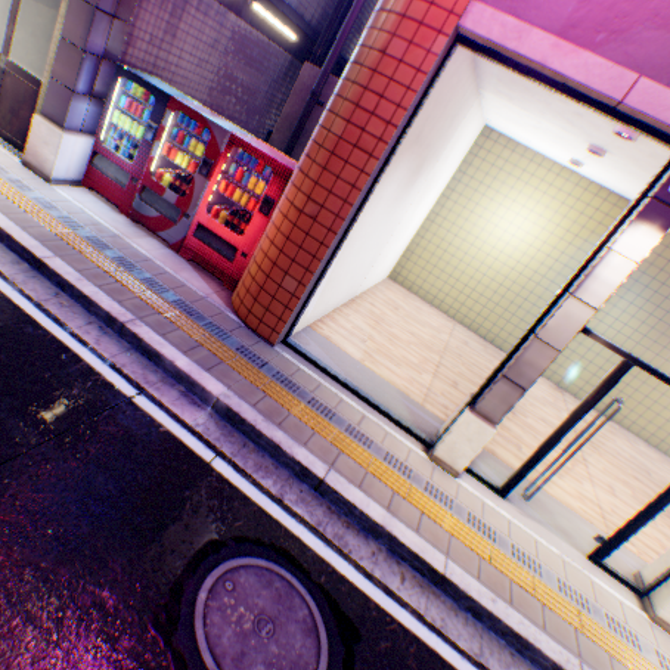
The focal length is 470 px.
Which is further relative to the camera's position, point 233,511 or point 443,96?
point 443,96

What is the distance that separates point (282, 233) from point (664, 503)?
5.41 metres

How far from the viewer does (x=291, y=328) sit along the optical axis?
659 centimetres

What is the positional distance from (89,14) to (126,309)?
4.40 m

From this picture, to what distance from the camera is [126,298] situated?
5510 millimetres

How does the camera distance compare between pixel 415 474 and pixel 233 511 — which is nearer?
pixel 233 511

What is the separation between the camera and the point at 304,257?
19.7ft

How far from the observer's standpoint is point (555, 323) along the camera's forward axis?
5.41 meters

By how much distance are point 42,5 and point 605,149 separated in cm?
1120

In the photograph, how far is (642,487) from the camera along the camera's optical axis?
31.3 feet

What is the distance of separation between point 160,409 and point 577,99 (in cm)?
524

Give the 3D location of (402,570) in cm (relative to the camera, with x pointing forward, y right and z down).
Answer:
(461, 60, 221)

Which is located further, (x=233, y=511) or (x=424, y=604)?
(x=424, y=604)

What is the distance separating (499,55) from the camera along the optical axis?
5.10m

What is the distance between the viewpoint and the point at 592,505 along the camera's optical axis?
7683 mm

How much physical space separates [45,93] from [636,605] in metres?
10.6

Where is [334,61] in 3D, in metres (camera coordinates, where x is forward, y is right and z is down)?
(9.68, -0.06, -5.68)

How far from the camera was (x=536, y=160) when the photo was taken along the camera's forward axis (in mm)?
11651

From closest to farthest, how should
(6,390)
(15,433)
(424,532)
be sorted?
(15,433), (6,390), (424,532)

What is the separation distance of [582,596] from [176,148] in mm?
7849

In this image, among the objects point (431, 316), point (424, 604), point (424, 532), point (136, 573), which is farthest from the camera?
point (431, 316)

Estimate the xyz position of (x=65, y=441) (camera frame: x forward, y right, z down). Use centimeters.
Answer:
(369, -223, 88)

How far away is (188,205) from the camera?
277 inches
